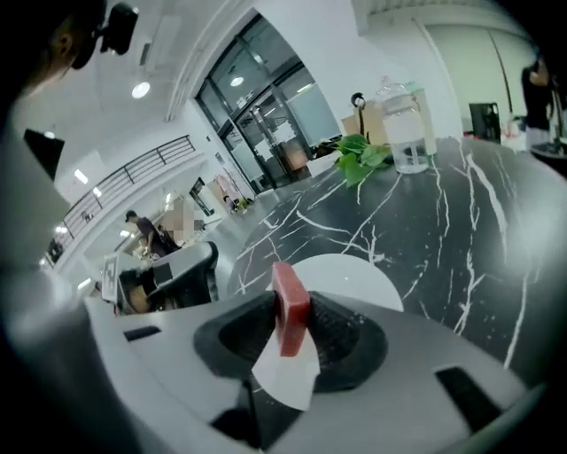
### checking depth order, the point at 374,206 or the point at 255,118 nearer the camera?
the point at 374,206

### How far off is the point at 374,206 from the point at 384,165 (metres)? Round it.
0.20 m

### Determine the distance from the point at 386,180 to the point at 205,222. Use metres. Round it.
7.08 m

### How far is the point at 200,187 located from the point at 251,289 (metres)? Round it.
6.55 m

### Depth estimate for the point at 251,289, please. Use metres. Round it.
0.20 m

